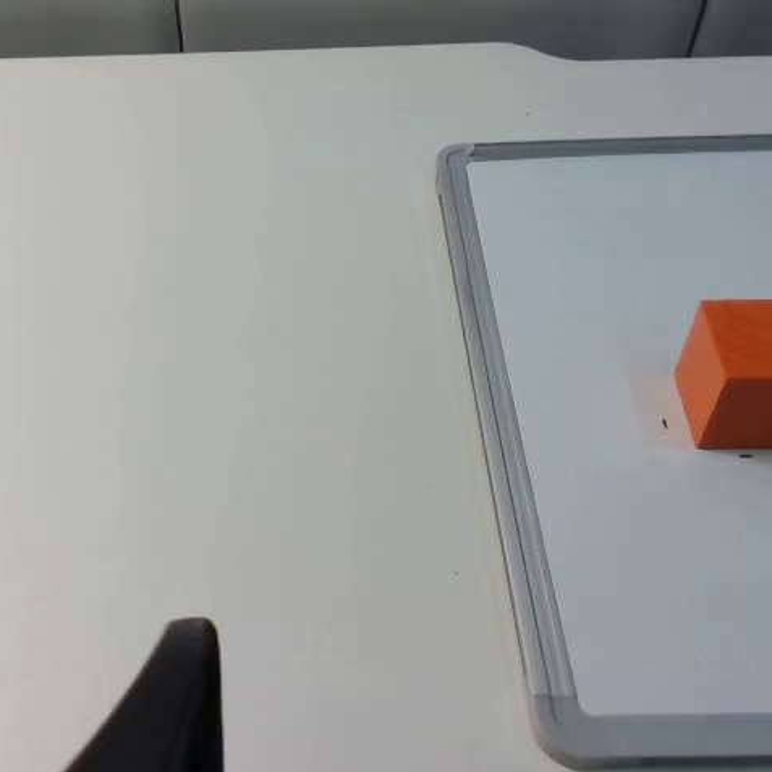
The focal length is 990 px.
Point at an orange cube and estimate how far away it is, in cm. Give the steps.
Position in the image: (732, 374)
Endpoints: (723, 300), (723, 449)
Apparent size = 449 - 300 = 149 px
Actual size ~ 7.0 cm
Depth = focal length * actual size / apparent size = 990 * 7.0 / 149 = 46.5 cm
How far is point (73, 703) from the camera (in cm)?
40.3
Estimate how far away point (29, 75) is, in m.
0.735
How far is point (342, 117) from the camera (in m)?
0.683
